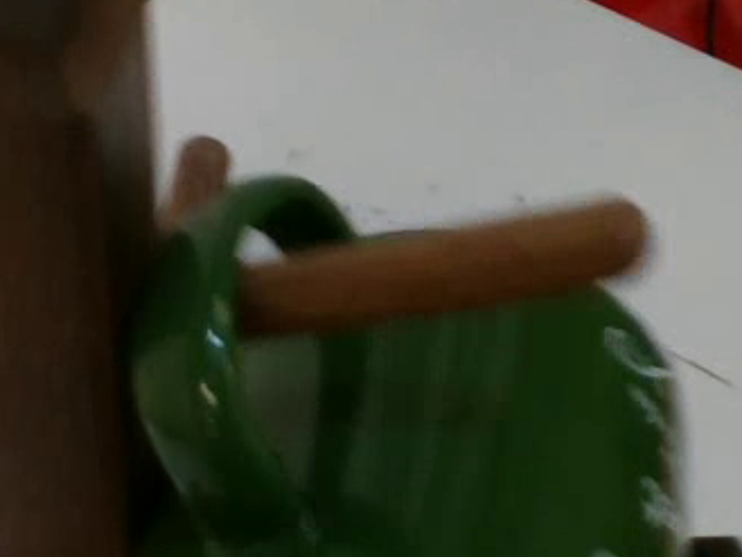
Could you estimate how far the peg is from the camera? 6 inches
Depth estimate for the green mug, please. 7 inches
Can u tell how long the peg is 2 inches
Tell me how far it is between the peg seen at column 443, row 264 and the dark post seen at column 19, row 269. 2 inches
